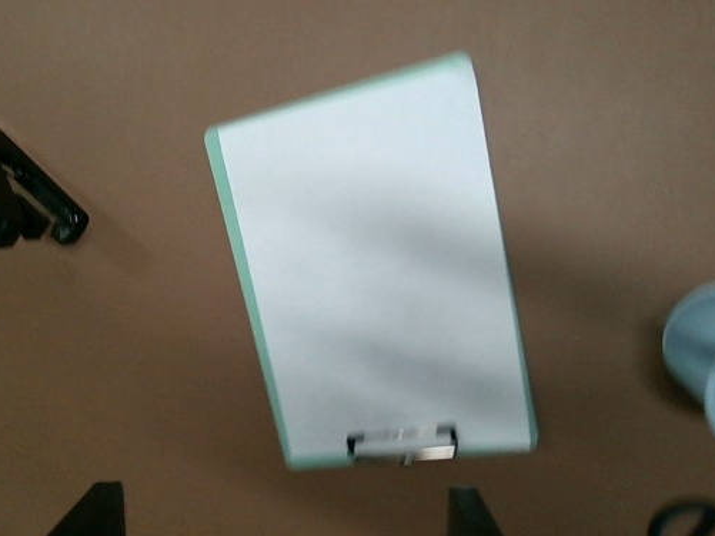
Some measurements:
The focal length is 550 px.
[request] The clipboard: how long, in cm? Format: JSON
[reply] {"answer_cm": 31.2}
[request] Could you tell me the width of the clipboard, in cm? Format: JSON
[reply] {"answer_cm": 22.1}
